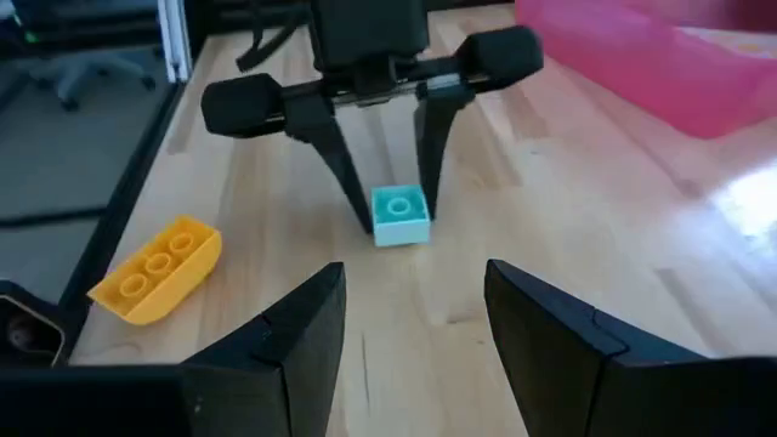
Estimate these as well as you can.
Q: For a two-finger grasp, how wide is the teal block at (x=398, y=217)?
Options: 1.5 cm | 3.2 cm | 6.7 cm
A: 3.2 cm
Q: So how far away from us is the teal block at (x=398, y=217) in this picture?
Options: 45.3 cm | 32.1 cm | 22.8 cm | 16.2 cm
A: 22.8 cm
